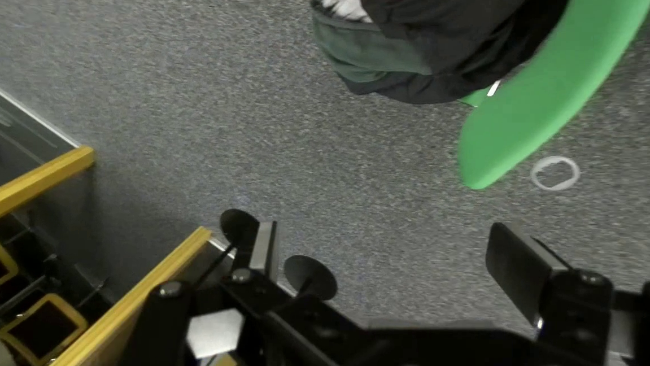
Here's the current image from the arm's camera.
Is the jacket at (459, 33) more remote from the camera than the point at (353, 85)?
1) No
2) Yes

1

Depth reading at the point at (80, 38)?
1) 0.37 m
2) 1.98 m
3) 1.13 m
4) 0.64 m

2

Tell me which of the point at (367, 137) and the point at (21, 31) sits nearer to the lens.
1) the point at (367, 137)
2) the point at (21, 31)

1

Guess how far the point at (81, 125) is from the lens.
1) 1.55 m
2) 3.67 m
3) 2.38 m

3

Tell me the distance from the viewpoint to the point at (109, 118).
1) 4.51 m
2) 2.23 m
3) 9.13 m
4) 1.10 m

2

